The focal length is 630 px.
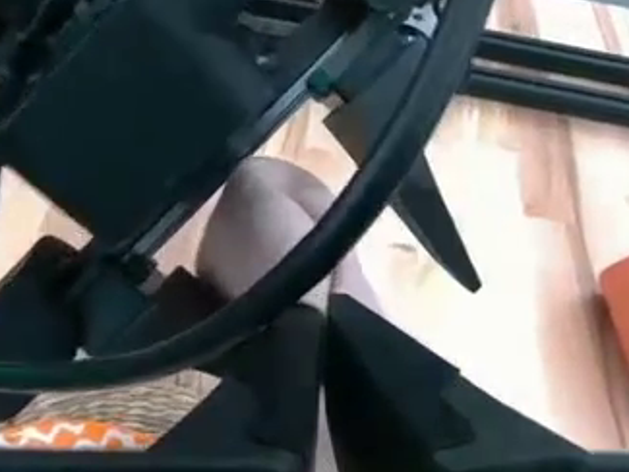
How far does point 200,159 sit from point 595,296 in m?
0.427

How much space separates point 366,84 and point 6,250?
0.325m

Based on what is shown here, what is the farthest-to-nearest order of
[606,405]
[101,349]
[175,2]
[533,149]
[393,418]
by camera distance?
1. [533,149]
2. [606,405]
3. [101,349]
4. [175,2]
5. [393,418]

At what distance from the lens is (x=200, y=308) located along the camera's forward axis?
0.183m

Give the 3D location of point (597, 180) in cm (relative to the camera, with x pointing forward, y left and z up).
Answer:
(54.8, -23.5, 4.7)

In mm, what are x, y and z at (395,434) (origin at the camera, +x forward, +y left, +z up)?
(68, -8, -21)

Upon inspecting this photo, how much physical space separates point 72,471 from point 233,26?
0.101m

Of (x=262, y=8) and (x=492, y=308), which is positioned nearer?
(x=492, y=308)

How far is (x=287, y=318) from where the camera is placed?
0.093 metres

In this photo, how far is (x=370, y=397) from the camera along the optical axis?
76 millimetres

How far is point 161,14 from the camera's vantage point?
0.111 m

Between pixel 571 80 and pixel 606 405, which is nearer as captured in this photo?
pixel 606 405

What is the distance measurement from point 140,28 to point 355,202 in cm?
5.3

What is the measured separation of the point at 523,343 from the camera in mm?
446

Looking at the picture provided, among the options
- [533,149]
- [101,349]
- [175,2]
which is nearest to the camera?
[175,2]

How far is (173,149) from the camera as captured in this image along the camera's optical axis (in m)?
0.122

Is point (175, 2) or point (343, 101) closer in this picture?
point (175, 2)

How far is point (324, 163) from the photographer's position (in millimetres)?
498

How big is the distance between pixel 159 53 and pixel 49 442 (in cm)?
28.1

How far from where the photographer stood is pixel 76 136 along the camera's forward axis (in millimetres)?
117

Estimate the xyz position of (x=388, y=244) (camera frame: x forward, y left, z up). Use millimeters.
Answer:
(469, -52, -6)

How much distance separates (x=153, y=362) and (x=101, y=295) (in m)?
0.065

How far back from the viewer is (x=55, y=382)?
0.121 metres
